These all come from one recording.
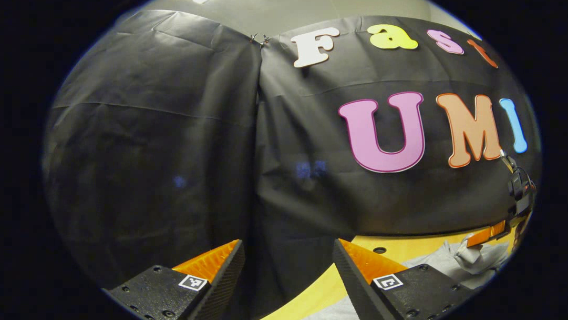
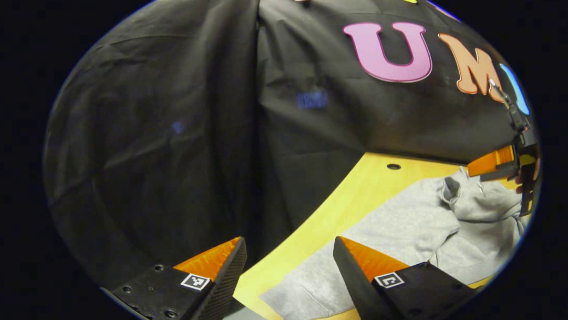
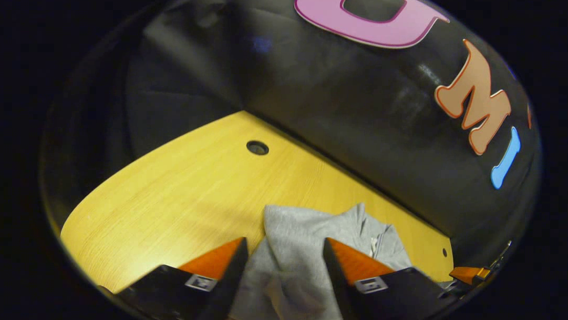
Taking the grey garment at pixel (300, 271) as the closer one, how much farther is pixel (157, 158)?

about 73 millimeters

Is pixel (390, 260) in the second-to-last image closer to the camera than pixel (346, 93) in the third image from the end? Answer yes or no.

yes

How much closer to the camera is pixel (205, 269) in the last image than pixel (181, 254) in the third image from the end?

264 millimeters

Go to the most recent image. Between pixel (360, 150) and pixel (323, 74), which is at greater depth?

pixel (360, 150)

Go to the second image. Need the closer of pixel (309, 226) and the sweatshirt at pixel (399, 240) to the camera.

the sweatshirt at pixel (399, 240)

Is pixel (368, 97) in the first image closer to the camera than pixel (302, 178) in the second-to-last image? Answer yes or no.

yes

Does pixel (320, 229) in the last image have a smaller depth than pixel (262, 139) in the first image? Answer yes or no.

yes

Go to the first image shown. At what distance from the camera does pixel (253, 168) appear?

about 688 millimeters

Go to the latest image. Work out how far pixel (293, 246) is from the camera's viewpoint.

about 189 millimeters

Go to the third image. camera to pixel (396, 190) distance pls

about 381 millimeters

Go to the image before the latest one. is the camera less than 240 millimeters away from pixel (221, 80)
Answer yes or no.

no

